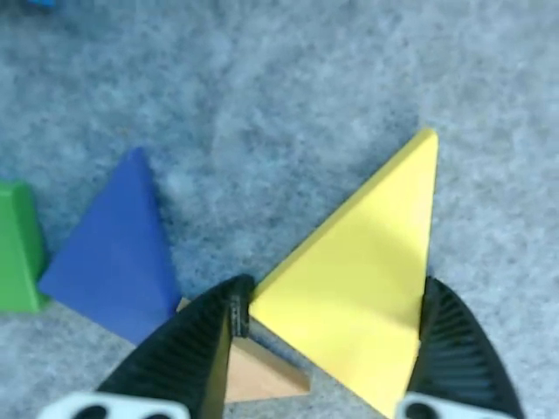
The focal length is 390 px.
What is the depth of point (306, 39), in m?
0.090
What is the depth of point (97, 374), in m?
0.131
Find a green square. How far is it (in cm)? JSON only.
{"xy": [17, 252], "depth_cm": 10.3}
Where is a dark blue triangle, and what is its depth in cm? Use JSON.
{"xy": [113, 252], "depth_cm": 10.1}
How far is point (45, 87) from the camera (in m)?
0.095
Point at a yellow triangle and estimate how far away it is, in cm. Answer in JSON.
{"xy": [357, 306], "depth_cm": 10.9}
